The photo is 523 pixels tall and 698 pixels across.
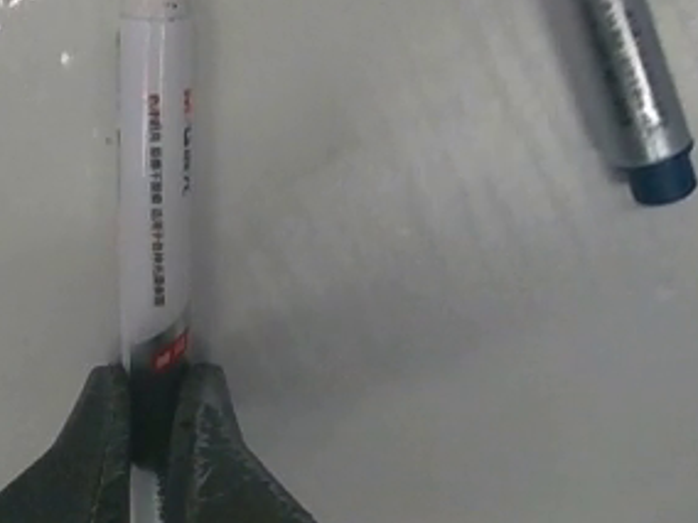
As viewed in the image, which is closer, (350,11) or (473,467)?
(350,11)

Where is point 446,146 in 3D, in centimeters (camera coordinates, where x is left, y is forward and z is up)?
(-1.3, 13.9, 1.7)

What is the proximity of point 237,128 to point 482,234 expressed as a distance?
1.57 inches

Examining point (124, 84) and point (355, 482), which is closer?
point (124, 84)

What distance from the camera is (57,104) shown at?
5.10 inches

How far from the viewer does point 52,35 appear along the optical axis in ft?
0.41

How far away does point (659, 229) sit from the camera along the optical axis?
0.15 m

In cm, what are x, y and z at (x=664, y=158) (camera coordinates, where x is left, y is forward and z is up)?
(-4.2, 13.5, 1.4)

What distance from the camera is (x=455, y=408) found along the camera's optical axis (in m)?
0.16

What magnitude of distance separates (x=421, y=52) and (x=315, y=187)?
24 millimetres

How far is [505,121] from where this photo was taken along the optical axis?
0.14 metres

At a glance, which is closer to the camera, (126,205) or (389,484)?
(126,205)

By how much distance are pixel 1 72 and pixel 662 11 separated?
91 mm

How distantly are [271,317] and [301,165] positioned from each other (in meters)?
0.03

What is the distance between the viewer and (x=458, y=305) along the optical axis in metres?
0.15

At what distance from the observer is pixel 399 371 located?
0.502 feet

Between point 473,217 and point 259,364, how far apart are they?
40 mm

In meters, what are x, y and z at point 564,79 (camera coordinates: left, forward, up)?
(-0.029, 0.137, 0.025)

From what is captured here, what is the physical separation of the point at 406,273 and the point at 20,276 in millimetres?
58

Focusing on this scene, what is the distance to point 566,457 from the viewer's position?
0.535ft

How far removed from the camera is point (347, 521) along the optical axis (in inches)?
6.45
